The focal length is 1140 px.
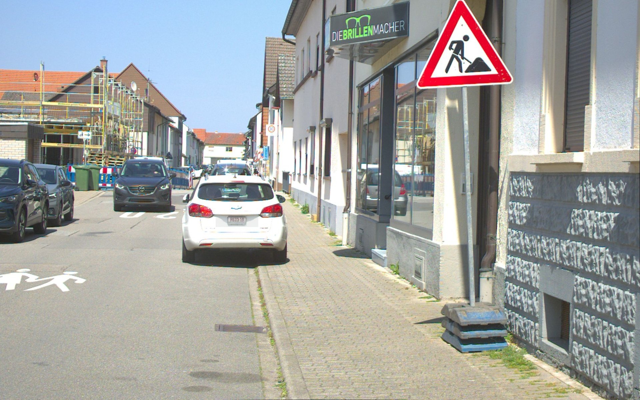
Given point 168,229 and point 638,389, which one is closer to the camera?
point 638,389

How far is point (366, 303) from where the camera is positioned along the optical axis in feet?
44.6

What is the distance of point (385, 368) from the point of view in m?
9.06

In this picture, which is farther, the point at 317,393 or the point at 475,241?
the point at 475,241

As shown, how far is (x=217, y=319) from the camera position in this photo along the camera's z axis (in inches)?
483

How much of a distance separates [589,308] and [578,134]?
5.59ft

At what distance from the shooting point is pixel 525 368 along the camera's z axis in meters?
8.77

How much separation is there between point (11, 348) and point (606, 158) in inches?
207

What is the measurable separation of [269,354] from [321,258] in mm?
10582

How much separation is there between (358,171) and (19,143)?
19621mm

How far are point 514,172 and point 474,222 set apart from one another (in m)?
3.09

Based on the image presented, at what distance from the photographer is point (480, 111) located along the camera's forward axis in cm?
1328

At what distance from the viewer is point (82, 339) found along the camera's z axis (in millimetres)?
10478

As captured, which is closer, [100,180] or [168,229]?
[168,229]

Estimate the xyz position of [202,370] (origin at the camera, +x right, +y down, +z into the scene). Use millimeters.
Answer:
(-913, 1373, 9069)

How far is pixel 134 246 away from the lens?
73.0ft

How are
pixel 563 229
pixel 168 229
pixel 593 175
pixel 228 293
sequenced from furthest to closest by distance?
pixel 168 229, pixel 228 293, pixel 563 229, pixel 593 175

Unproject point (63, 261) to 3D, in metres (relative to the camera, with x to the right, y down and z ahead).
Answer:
(-4.20, 1.07, 18.87)

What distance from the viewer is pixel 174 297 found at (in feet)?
47.1

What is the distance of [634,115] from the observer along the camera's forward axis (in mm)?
7254

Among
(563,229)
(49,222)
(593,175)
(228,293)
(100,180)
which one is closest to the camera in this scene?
(593,175)

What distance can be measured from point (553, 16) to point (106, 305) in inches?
256

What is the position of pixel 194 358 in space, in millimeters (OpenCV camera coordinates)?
(-1037, 1359, 9601)
